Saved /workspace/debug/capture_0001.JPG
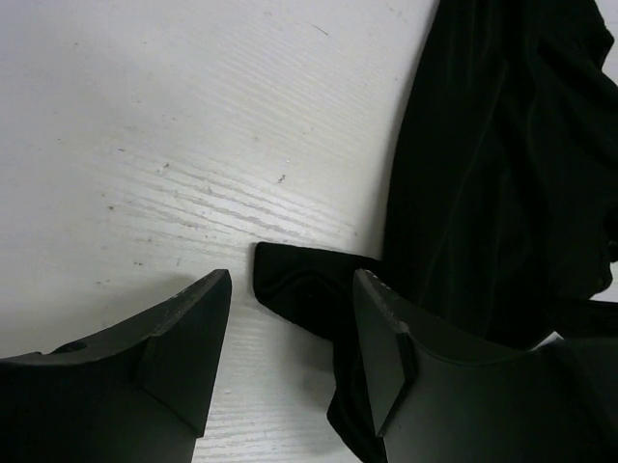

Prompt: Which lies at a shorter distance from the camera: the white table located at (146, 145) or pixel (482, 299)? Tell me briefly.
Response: The closer one is the white table located at (146, 145).

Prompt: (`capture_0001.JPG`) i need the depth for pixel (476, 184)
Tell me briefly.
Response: 0.264 metres, roughly.

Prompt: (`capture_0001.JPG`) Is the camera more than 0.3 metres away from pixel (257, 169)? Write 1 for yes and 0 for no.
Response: 0

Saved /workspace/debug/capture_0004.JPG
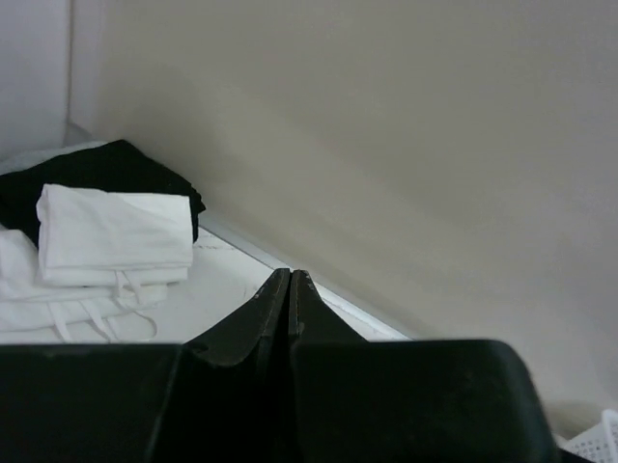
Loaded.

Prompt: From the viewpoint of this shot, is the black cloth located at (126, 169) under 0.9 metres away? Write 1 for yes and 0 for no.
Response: 1

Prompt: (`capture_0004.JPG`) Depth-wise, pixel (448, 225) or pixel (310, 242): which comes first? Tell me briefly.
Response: That's pixel (448, 225).

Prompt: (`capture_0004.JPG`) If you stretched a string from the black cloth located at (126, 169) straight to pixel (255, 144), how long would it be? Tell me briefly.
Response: I'd say 0.182 metres.

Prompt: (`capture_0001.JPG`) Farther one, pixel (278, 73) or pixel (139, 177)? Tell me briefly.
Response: Looks like pixel (278, 73).

